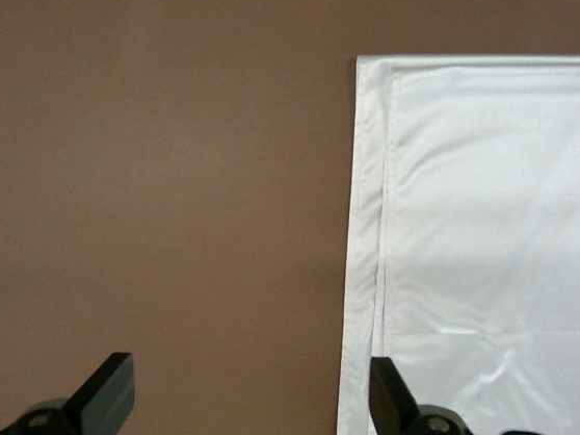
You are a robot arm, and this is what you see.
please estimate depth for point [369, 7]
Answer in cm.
52.0 cm
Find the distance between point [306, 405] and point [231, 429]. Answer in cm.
11.5 cm
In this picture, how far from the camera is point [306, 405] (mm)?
568 mm
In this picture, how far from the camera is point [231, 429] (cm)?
57.3 cm
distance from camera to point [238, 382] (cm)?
56.7 cm
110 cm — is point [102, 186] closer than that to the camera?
yes
